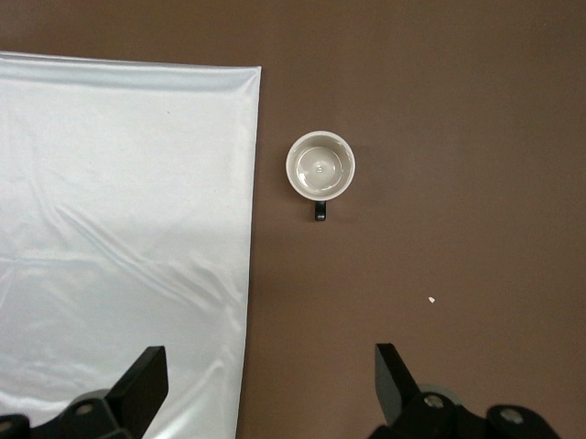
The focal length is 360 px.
So is the cup left of the fingers, or right of them?
Answer: right
how far do I still have to push forward to be even with the cup
Answer: 40.8 centimetres
From the gripper's perspective, how far above or below its aim is the cup?
Answer: up: 10.1 centimetres
